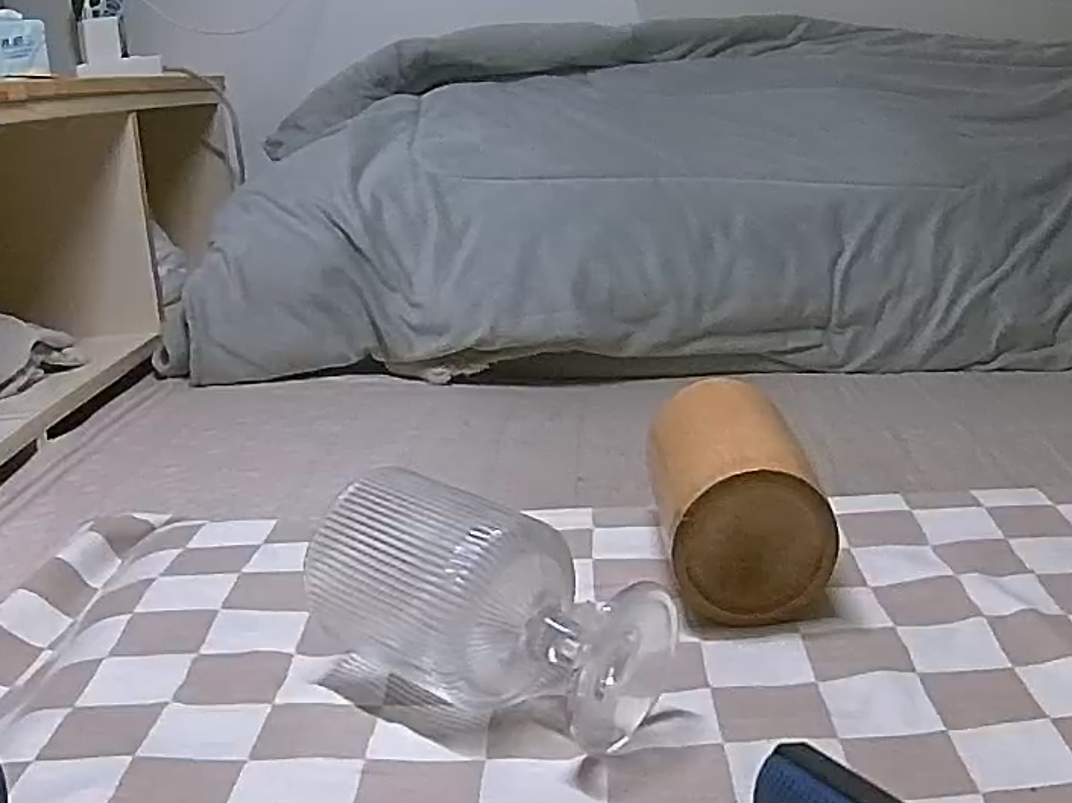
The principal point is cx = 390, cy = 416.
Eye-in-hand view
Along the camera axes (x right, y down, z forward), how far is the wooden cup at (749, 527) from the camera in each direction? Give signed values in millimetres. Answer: [147, 16, 438]
